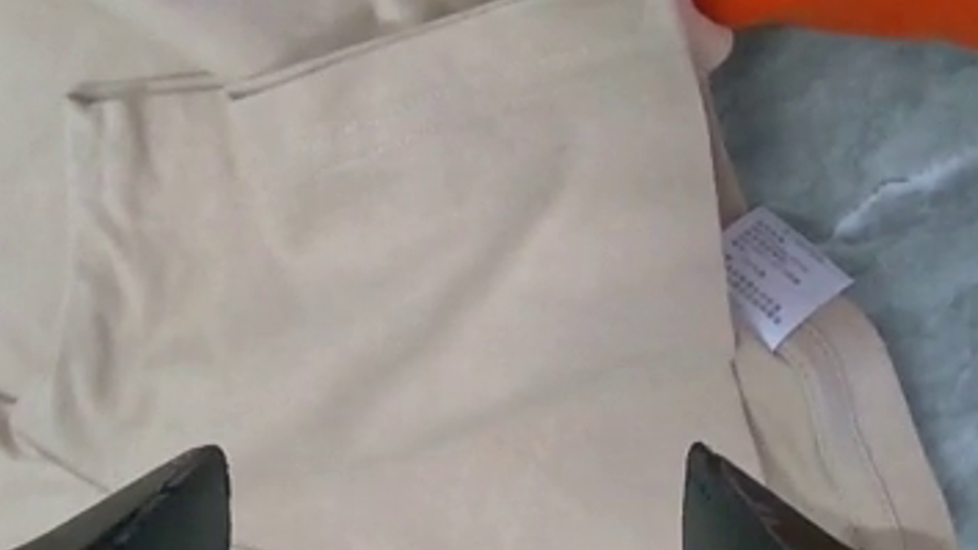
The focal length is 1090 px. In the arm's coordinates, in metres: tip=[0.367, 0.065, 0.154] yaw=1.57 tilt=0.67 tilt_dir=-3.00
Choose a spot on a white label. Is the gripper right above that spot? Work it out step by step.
White label: pixel (783, 277)
Going straight down, the gripper lands at: (533, 298)
Gap right in the image ≈ 0.062 m
Gap up in the image ≈ 0.008 m
Image right, in the arm's axes = (cos(yaw), sin(yaw)) = (cos(1.57), sin(1.57)) = (0.001, 1.000)
Image up, in the arm's axes = (-sin(yaw), cos(yaw)) = (-1.000, 0.001)
Move = gap right × image right + gap up × image up = 0.062 × (0.001, 1.000) + 0.008 × (-1.000, 0.001) = (-0.008, 0.062) m
Goal = tip + move = (0.367, 0.065) + (-0.008, 0.062) = (0.359, 0.127) m
Distance to move = √((-0.008)² + 0.062²) = 0.063 m
Lined up (within 0.02 m)? 0.063 ≥ 0.02, so no
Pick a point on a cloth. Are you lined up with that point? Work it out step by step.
Cloth: pixel (371, 233)
Going straight down, the gripper lands at: (533, 298)
Gap right in the image ≈ -0.043 m
Gap up in the image ≈ 0.016 m
Image right, in the arm's axes = (cos(yaw), sin(yaw)) = (cos(1.57), sin(1.57)) = (0.001, 1.000)
Image up, in the arm's axes = (-sin(yaw), cos(yaw)) = (-1.000, 0.001)
Move = gap right × image right + gap up × image up = -0.043 × (0.001, 1.000) + 0.016 × (-1.000, 0.001) = (-0.016, -0.043) m
Goal = tip + move = (0.367, 0.065) + (-0.016, -0.043) = (0.351, 0.022) m
Distance to move = √((-0.016)² + (-0.043)²) = 0.046 m
Lined up (within 0.02 m)? 0.046 ≥ 0.02, so no
